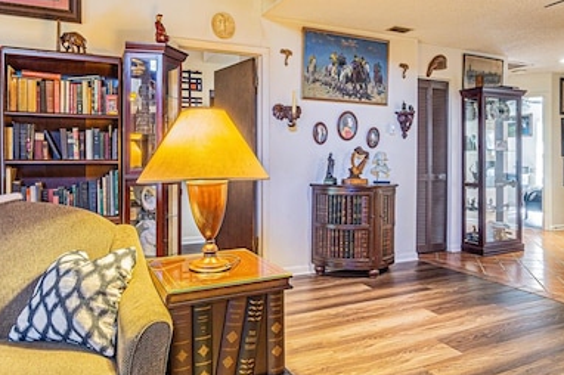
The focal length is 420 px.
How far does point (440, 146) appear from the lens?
5020 millimetres

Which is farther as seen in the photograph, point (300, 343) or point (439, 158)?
point (439, 158)

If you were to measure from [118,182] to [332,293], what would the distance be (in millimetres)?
1913

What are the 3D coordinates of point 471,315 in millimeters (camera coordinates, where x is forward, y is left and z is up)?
(3039, -1321, -881)

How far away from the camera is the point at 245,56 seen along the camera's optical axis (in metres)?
3.94

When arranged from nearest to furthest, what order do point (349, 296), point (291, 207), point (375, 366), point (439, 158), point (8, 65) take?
point (375, 366) → point (8, 65) → point (349, 296) → point (291, 207) → point (439, 158)

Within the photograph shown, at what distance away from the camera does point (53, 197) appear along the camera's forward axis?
115 inches

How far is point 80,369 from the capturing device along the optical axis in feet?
4.30

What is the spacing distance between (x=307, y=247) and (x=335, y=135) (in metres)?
1.15

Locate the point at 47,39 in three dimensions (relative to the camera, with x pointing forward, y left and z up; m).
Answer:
(3.03, 1.75, 1.11)

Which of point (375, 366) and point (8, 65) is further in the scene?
point (8, 65)

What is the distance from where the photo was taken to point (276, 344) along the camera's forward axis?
1745 millimetres

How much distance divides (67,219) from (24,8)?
202 cm

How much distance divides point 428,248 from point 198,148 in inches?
159

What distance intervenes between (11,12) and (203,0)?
1.46 metres

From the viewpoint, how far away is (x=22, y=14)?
2929 millimetres

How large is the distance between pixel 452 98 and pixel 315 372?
3.94m

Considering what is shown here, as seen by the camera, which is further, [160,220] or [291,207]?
[291,207]

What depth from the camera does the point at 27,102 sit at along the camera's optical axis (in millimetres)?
2789

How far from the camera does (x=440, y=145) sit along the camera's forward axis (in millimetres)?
5019

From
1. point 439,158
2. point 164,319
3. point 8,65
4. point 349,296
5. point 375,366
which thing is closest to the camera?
point 164,319

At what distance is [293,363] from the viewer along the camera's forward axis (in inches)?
91.1

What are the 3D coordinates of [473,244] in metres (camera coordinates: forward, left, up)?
(5.02, -2.22, -0.65)
